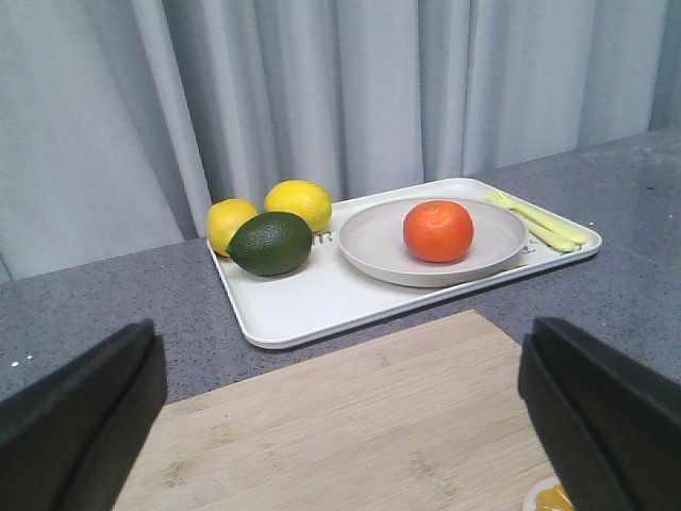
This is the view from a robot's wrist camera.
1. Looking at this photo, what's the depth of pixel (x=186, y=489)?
Its depth is about 29.8 centimeters.
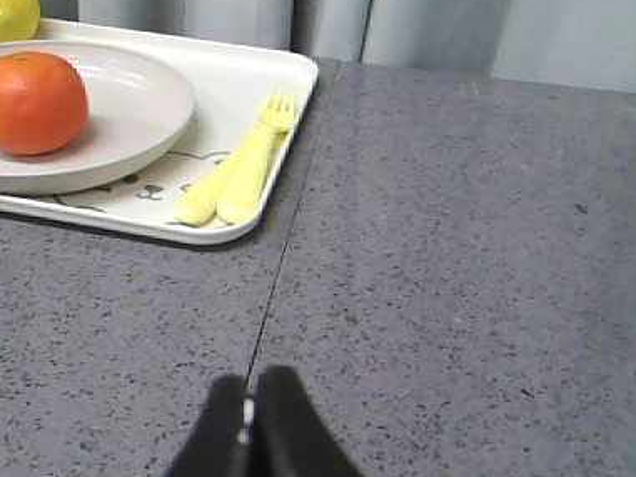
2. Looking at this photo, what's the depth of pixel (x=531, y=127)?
Its depth is about 60.8 centimeters.
